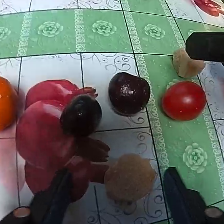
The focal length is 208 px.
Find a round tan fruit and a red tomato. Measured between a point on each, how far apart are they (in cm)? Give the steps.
Round tan fruit: at (130, 179), depth ≈ 11.9 cm
Red tomato: at (184, 101), depth ≈ 13.9 cm
Gap in the image plane ≈ 6.2 cm
Depth gap = 13.9 - 11.9 = 2.0 cm
Distance = √(gap in the image plane² + depth gap²) = √(6.2² + 2.0²) = 6.5 cm
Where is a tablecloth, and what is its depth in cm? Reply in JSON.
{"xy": [73, 29], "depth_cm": 17.3}
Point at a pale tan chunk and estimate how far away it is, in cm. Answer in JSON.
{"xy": [186, 63], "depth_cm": 16.3}
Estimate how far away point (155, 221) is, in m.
0.12
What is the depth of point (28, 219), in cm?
7.0
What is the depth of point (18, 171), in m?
0.12
